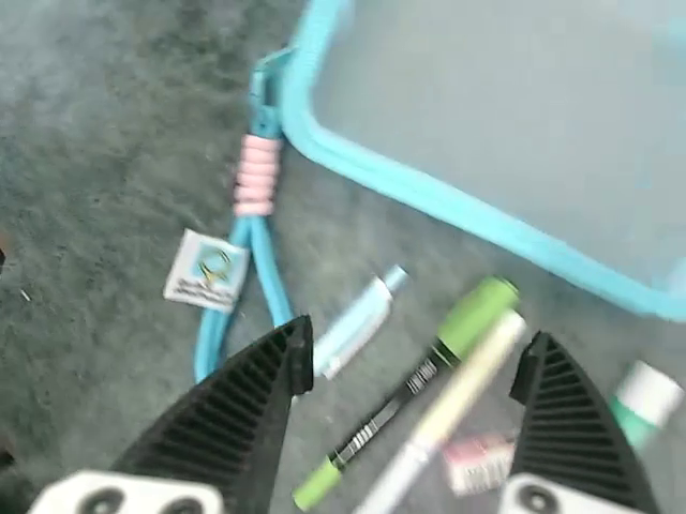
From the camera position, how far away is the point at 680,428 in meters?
0.254

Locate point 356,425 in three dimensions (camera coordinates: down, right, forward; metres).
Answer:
(0.083, 0.009, 0.235)

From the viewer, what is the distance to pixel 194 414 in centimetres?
9.4

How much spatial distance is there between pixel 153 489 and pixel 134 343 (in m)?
0.160

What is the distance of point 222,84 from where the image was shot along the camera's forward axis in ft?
0.700

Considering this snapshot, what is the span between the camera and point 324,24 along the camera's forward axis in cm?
20.0

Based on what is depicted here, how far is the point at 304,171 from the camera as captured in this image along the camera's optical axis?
21.9cm

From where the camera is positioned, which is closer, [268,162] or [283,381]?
[283,381]

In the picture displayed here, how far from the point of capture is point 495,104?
22.6 centimetres

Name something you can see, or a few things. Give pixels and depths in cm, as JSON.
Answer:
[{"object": "pouch", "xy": [516, 108], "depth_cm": 22.6}, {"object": "pens", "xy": [471, 316], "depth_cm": 22.4}]

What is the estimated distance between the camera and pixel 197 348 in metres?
0.219

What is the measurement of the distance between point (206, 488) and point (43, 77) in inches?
7.80

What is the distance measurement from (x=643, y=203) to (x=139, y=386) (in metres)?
0.254

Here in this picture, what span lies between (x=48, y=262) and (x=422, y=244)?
0.545ft

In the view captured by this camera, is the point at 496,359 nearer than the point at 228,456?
No

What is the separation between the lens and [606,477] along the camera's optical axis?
0.080 m

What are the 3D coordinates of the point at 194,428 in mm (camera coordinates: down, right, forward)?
(33, -27, 91)

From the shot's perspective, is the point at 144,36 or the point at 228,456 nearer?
the point at 228,456
